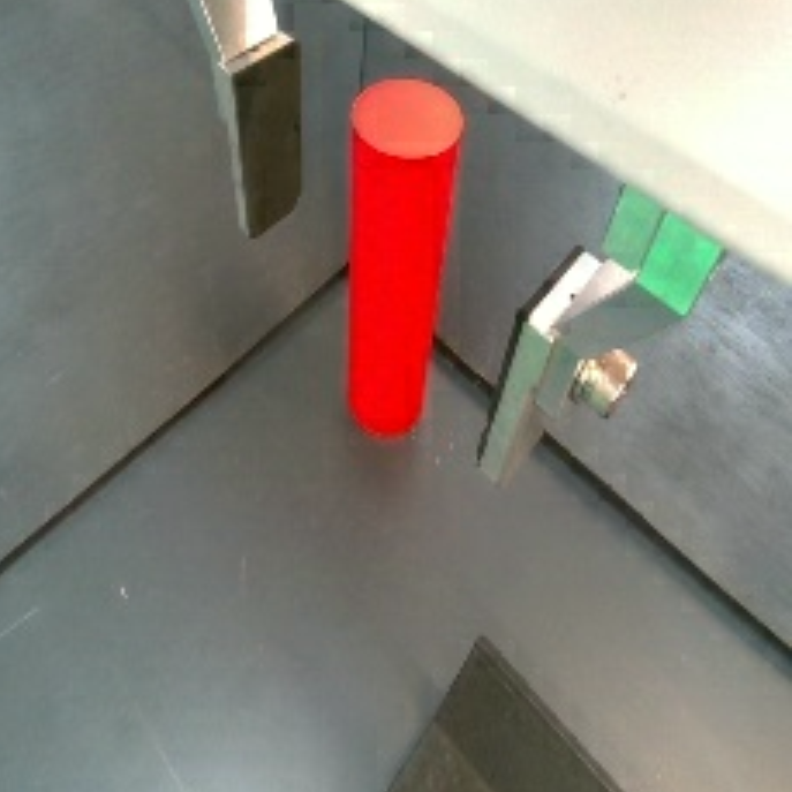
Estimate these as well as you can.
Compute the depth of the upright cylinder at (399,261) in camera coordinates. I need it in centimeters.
The depth is 25.8 centimeters.
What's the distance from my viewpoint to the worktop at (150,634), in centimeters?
Roughly 28.6 centimeters.
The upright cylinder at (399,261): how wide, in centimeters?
I'd say 4.7 centimeters.
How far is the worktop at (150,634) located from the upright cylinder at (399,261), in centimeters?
Looks like 19.4 centimeters.
